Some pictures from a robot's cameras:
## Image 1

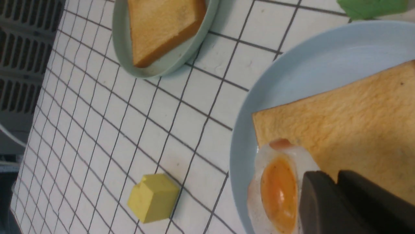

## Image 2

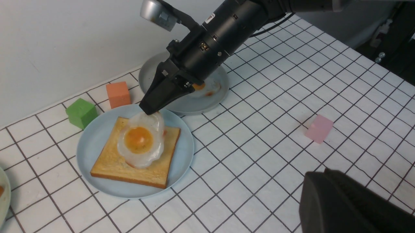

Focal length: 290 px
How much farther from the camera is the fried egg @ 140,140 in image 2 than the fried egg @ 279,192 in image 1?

30.0 centimetres

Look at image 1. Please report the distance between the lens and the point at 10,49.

65.3 centimetres

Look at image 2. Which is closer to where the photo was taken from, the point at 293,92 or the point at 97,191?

the point at 97,191

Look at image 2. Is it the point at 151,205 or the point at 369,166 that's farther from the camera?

the point at 369,166

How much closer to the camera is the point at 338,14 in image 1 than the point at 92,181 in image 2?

21.7 centimetres

